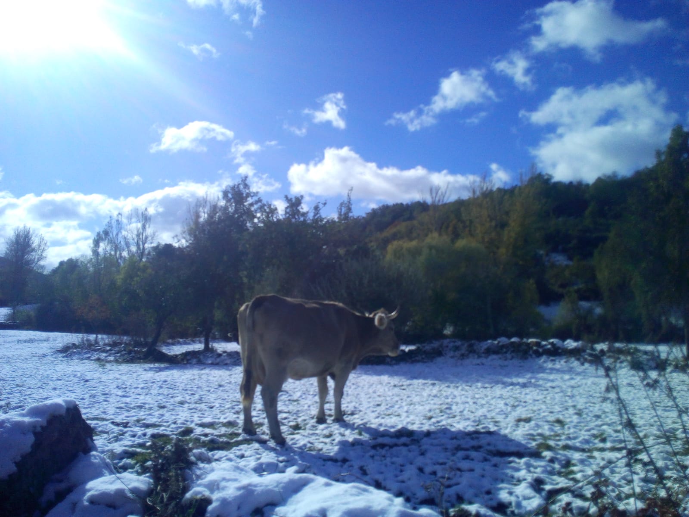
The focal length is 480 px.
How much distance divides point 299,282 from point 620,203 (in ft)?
43.9

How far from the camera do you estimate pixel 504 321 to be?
22.2 m

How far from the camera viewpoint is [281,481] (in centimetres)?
448

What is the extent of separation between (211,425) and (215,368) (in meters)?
9.85

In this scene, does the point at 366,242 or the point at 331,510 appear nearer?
the point at 331,510

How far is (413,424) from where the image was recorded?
8031 mm

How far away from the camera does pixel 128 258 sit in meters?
36.5

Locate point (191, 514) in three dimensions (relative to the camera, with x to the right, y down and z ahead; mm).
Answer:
(-1288, 2154, 4012)

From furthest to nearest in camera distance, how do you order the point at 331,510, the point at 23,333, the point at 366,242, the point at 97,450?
the point at 23,333, the point at 366,242, the point at 97,450, the point at 331,510

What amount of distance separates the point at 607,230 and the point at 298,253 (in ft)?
50.9

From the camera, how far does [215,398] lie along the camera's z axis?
10383 mm

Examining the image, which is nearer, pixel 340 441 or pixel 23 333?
pixel 340 441

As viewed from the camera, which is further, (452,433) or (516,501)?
(452,433)

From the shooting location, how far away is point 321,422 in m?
8.33

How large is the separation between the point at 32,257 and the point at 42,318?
30.5 ft

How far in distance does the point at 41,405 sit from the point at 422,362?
576 inches

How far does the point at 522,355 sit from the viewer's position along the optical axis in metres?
17.6

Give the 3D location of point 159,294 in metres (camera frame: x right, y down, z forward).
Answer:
(-8.58, 1.67, 22.16)

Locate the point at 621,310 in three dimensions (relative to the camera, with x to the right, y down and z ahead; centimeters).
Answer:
(255, 48, 438)

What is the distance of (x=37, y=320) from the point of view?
4159 cm

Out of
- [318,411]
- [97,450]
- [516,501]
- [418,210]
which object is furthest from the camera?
[418,210]

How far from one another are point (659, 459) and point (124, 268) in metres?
34.7

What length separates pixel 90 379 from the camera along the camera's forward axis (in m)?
13.2
